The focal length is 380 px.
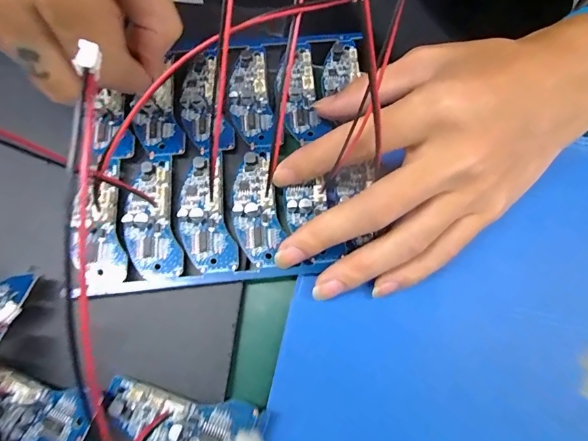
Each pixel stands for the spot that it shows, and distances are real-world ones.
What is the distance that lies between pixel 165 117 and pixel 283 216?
87 millimetres

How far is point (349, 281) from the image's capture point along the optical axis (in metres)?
0.17

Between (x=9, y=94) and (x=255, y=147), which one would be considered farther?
(x=9, y=94)

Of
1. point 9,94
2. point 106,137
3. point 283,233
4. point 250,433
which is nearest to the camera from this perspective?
point 250,433

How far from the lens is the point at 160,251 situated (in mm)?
191

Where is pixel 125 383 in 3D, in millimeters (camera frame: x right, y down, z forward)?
(-72, 70, 172)

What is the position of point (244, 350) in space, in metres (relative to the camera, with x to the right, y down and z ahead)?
(-0.023, 0.061, 0.182)

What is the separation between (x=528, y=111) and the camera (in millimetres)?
159

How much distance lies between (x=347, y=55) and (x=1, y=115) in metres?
0.20

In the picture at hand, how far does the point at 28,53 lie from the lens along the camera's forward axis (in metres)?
0.15

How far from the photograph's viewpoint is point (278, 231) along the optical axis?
18.9cm

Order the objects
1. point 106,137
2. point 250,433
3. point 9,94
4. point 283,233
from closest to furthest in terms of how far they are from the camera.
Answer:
point 250,433, point 283,233, point 106,137, point 9,94

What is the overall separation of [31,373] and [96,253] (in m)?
0.06

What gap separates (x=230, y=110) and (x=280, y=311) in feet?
0.36

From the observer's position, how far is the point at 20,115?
9.63 inches

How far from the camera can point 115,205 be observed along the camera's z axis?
19.8cm

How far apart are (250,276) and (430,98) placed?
112 millimetres

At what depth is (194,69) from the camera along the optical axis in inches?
8.74

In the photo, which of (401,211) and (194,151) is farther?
(194,151)

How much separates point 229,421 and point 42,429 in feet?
0.24

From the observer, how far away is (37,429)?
163 mm

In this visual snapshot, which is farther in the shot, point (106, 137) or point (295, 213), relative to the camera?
point (106, 137)

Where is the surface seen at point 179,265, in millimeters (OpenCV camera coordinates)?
(-54, 22, 188)
